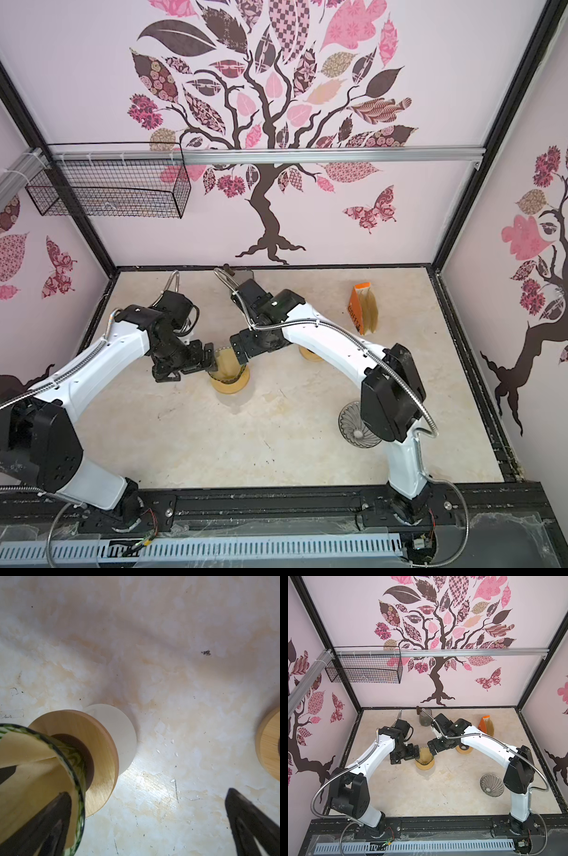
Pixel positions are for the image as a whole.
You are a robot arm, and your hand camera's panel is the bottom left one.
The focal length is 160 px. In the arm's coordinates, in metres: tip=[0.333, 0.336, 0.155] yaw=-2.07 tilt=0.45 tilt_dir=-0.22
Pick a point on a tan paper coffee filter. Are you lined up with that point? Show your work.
Tan paper coffee filter: at (22, 777)
Spot straight below the gripper: (158, 740)
Gap right in the picture ≈ -0.101 m
Gap up in the picture ≈ -0.003 m
Picture right, in the arm's axes = (cos(yaw), sin(yaw)) = (cos(-2.07), sin(-2.07)) = (-0.479, -0.878)
Picture up, in the arm's axes = (-sin(yaw), cos(yaw)) = (0.878, -0.479)
Move = gap right * picture right + gap up * picture up = -0.101 * (-0.479, -0.878) + (-0.003) * (0.878, -0.479) = (0.046, 0.090) m
New position = tip + move = (0.333, 0.336) + (0.046, 0.090) = (0.379, 0.426) m
Length of the move = sqrt(0.046^2 + 0.090^2) = 0.101 m
Lined up (within 0.02 m)? 0.101 >= 0.02, so no
